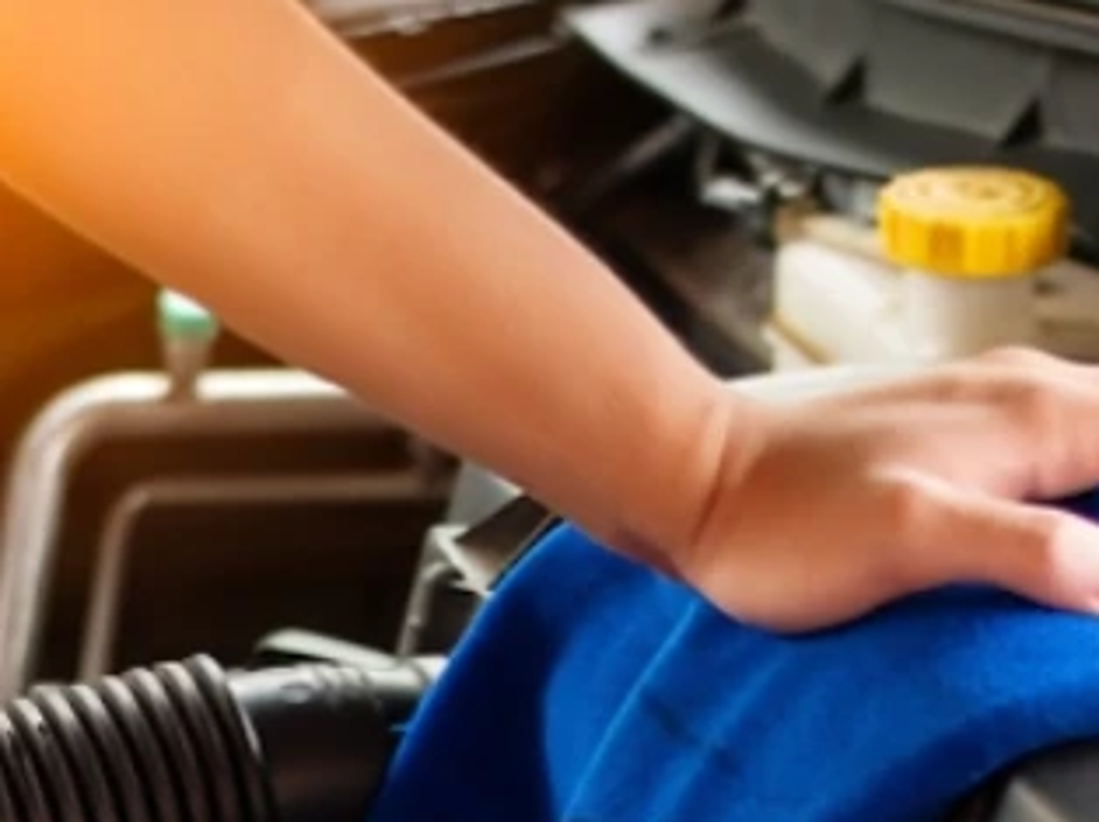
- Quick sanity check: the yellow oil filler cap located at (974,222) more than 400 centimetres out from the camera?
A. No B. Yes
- A. No
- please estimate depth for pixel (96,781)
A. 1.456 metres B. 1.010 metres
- A. 1.456 metres
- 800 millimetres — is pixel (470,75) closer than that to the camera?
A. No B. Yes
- A. No
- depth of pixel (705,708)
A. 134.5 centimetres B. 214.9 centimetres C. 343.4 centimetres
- A. 134.5 centimetres
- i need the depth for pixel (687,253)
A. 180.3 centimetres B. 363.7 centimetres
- A. 180.3 centimetres
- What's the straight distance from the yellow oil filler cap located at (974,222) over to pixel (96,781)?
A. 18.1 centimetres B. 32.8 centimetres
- B. 32.8 centimetres
